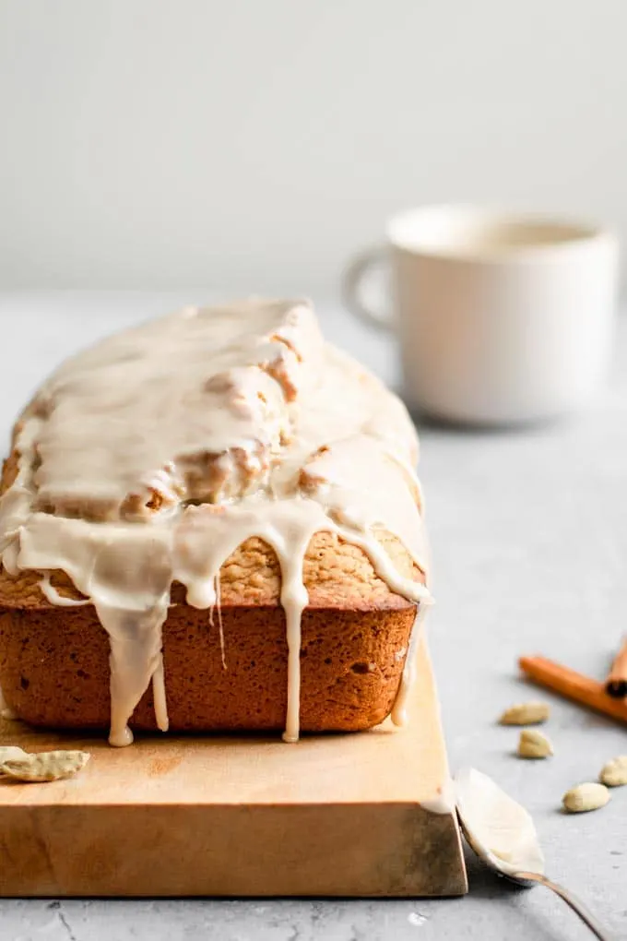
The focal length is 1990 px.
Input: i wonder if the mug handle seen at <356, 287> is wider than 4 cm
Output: no
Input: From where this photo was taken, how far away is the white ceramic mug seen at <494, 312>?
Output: 76.3 cm
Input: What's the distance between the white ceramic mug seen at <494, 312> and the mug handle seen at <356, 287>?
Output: 8.5 cm
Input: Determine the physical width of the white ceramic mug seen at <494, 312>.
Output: 8.2 cm
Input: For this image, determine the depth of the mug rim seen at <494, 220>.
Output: 81.8 cm
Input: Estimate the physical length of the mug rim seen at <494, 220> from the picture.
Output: 9.4 cm
